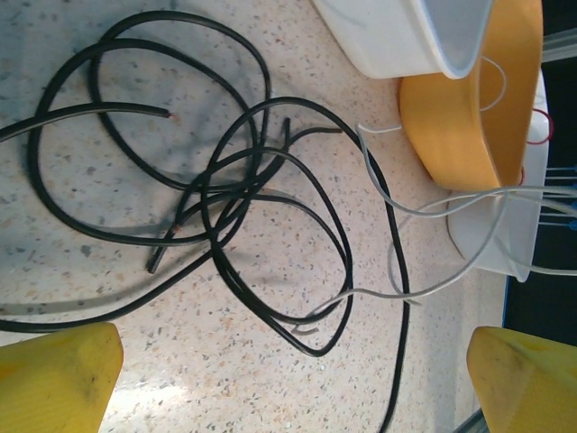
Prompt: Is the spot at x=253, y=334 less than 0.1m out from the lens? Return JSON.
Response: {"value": false}

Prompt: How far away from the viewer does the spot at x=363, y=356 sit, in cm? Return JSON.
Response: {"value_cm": 27.5}

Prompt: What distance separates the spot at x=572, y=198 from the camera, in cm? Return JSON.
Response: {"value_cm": 65.9}

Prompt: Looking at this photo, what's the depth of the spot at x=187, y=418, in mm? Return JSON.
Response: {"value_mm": 160}

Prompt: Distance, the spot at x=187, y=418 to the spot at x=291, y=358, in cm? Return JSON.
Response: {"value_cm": 7.1}

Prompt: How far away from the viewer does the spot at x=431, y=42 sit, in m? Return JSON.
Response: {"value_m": 0.183}

